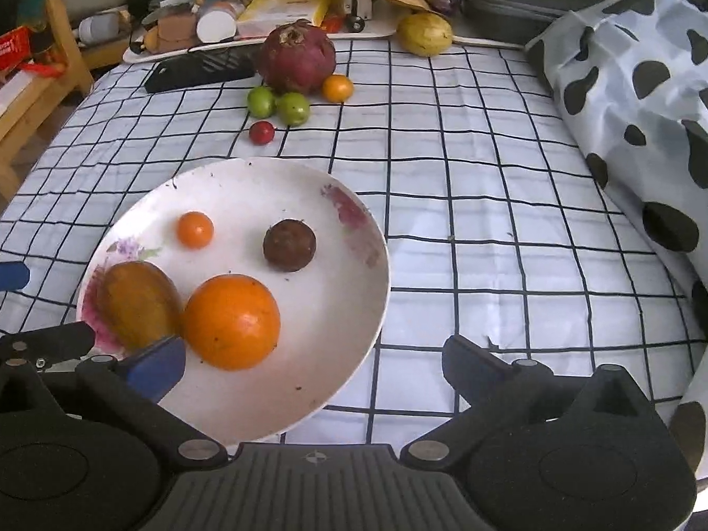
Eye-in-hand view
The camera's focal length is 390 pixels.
Lowering the maximum range of a depth filter until one of the dark round fruit at (290, 245) or the yellow mango at (425, 33) is dropped, which goes first?
=> The yellow mango
Trimming the image upward from its lower edge, which of the red berry or the brown mango at (140, 303) is the last to be trimmed off?
=> The red berry
Suppose the robot picks up the pomegranate, then the yellow mango at (425, 33). Which way does its hand move between the picks, right or left?
=> Right
In pixel coordinates, is x of the yellow mango at (425, 33) minus x of the dark round fruit at (290, 245) positive or negative?
=> Positive
